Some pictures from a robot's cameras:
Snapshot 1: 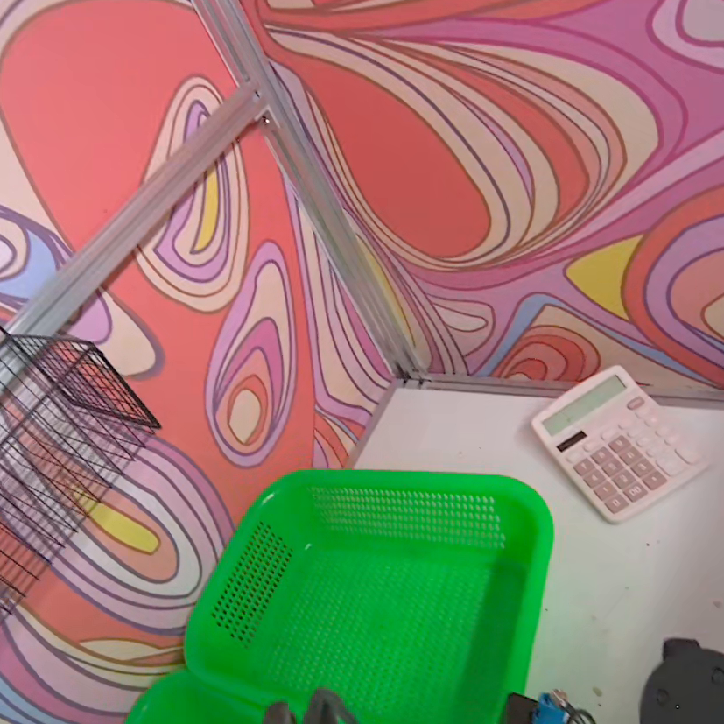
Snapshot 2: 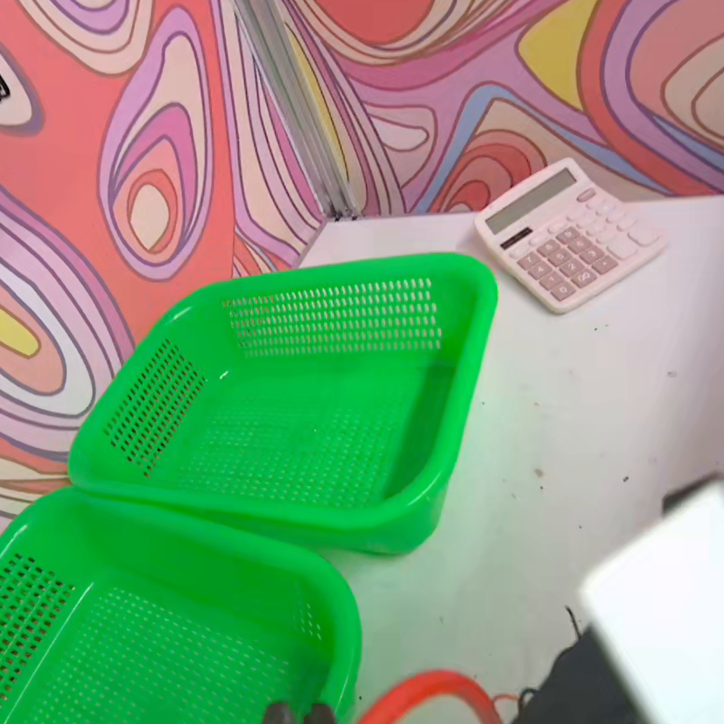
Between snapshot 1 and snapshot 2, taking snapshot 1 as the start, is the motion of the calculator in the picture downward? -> no
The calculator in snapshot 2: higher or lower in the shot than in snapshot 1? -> higher
